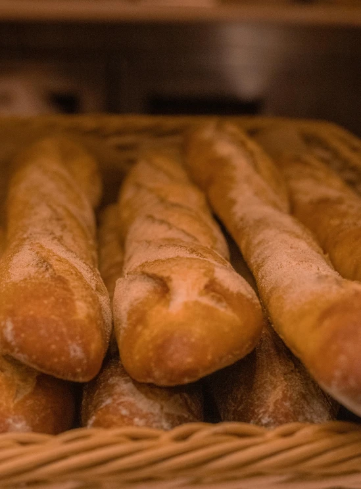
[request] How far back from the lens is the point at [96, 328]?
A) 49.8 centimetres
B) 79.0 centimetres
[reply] A
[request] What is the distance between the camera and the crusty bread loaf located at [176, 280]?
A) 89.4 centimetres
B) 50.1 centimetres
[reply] B
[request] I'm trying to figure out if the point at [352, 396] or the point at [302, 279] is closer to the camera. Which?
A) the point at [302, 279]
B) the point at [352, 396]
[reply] B
